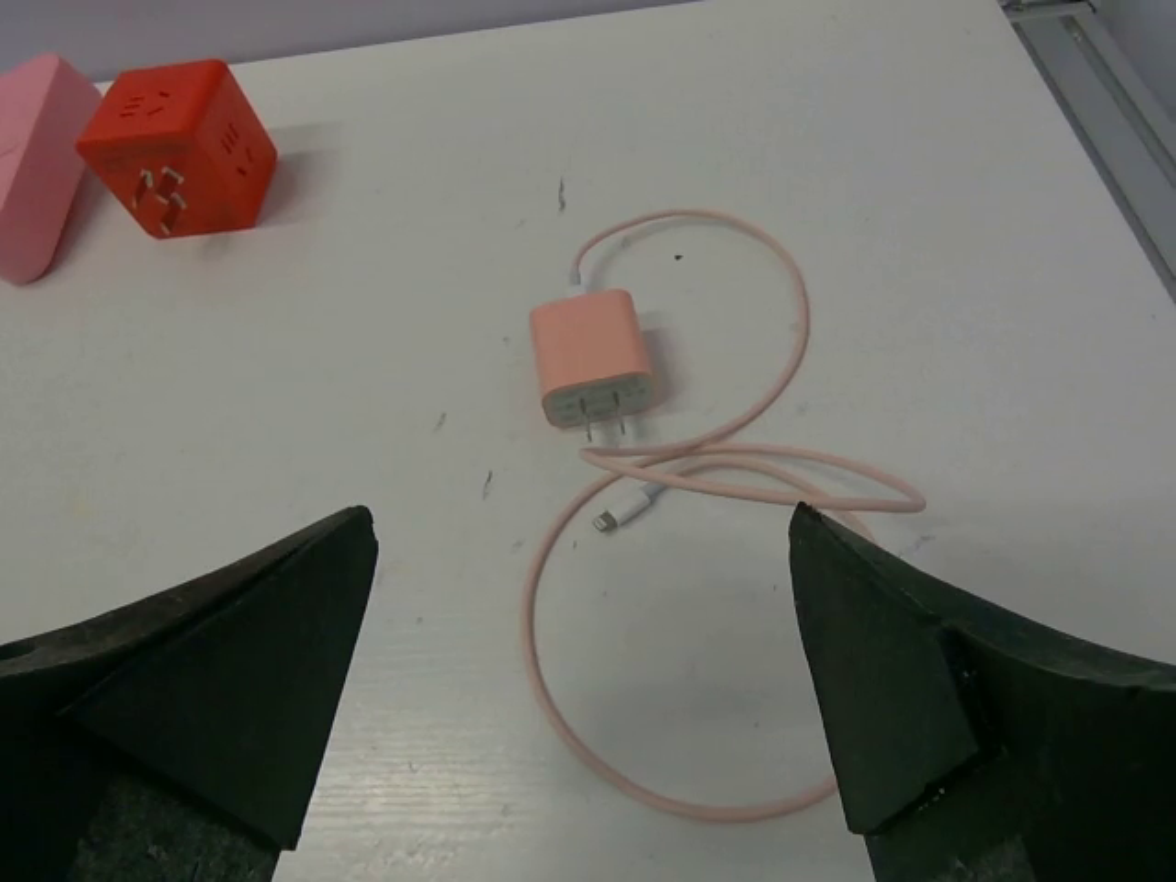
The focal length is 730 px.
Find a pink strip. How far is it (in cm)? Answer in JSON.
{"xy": [37, 114], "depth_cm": 37.9}
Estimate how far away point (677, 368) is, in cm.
29.1
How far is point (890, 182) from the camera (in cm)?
33.2
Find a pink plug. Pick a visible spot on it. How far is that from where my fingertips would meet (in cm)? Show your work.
Where the fingertips would meet: pixel (577, 527), depth ≈ 14.9 cm
Pink plug: pixel (592, 362), depth ≈ 26.4 cm
Forward = object depth - fingertip depth = 26.4 - 14.9 = 11.5 cm
Right of the fingertips ≈ 0.2 cm
Down from the fingertips ≈ -4.6 cm
Distance = √(forward² + right² + down²) = √(11.5² + 0.2² + (-4.6)²) = 12.4 cm
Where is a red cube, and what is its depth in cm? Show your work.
Location: (177, 151)
Edge pixels: (165, 67), (189, 236)
Apparent size = √((189 - 165)² + (236 - 67)²) = 171 px
Physical size ≈ 8.0 cm
Depth = focal length · physical size / apparent size = 730 · 8.0 / 171 = 34.2 cm
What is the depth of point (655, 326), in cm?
30.3
